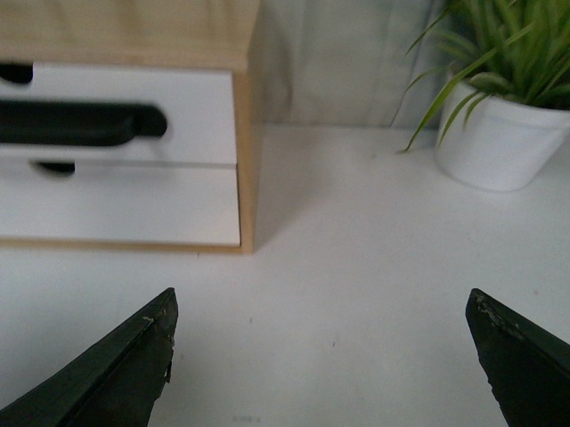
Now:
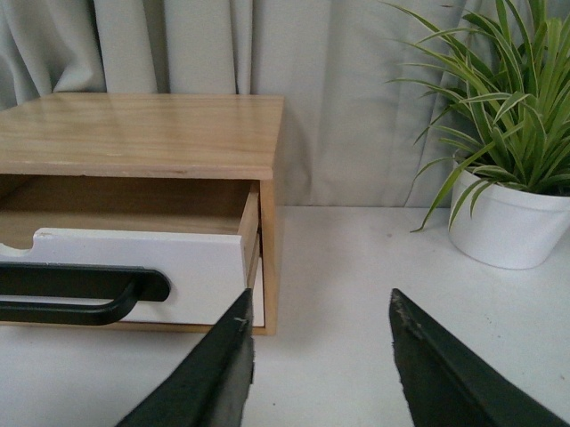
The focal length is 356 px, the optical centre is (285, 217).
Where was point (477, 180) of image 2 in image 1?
[472, 92]
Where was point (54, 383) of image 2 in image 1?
[14, 304]
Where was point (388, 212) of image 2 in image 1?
[373, 132]
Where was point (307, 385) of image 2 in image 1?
[285, 302]
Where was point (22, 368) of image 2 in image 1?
out of view
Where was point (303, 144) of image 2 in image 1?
[283, 51]
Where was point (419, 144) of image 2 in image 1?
[412, 54]
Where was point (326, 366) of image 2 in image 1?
[305, 283]
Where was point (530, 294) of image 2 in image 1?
[512, 215]
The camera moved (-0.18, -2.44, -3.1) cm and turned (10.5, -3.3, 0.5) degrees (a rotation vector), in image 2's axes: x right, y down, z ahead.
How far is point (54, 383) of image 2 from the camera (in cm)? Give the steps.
Same point in image 1: (14, 304)
Lens distortion: small
Without the rotation = (14, 304) rotated by (-10.5, 3.3, -0.5) degrees = (30, 374)
Parallax in x = 30 - 54 = -24 px
Pixels from centre = 30 - 285 = -255 px
Depth = (focal length · move right - pixels from centre · move ahead) / parallax = (356 · (-0.18) - (-255) · (-3.1)) / (-24) = (-64.08 - 790.5) / (-24) = -854.58 / (-24) = 35.6 cm
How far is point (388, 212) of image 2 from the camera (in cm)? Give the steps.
Same point in image 1: (373, 132)
Lens distortion: small
Without the rotation = (373, 132) rotated by (-10.5, 3.3, -0.5) degrees = (392, 197)
Parallax in y = 197 - 212 = -15 px
Pixels from centre = 197 - 217 = -20 px
Depth = (focal length · move down - pixels from centre · move ahead) / parallax = (356 · (-2.44) - (-20) · (-3.1)) / (-15) = (-868.64 - 62) / (-15) = -930.64 / (-15) = 62.0 cm
